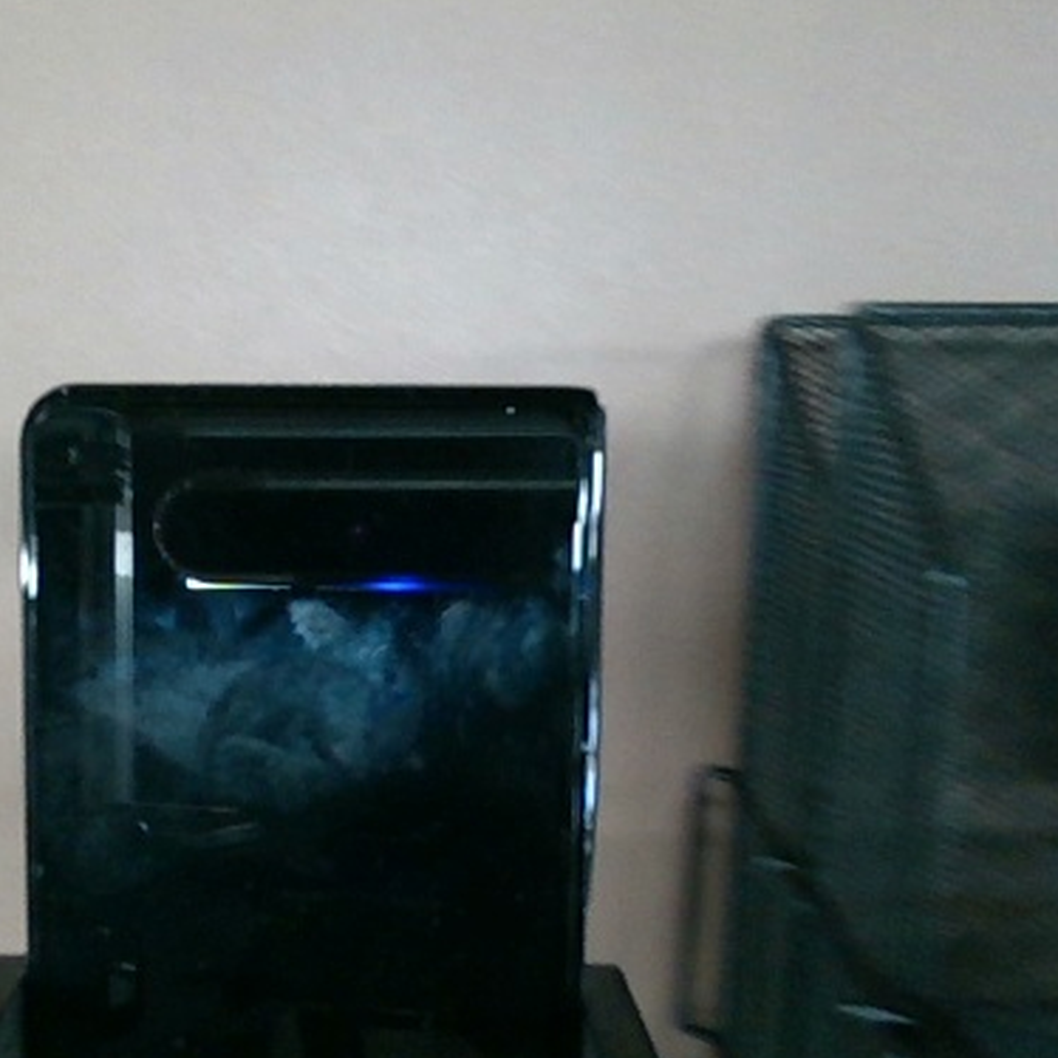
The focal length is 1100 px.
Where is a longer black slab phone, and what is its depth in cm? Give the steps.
Pixel: (312, 601)
Edges: (29, 831), (589, 831)
Size in pixels = 589 − 29 = 560 px
Physical size ≈ 7.1 cm
Distance = focal length × physical size / size in pixels = 1100 × 7.1 / 560 = 13.9 cm
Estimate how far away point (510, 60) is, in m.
0.30
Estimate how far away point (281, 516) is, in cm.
13.3
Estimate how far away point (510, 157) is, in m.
0.30
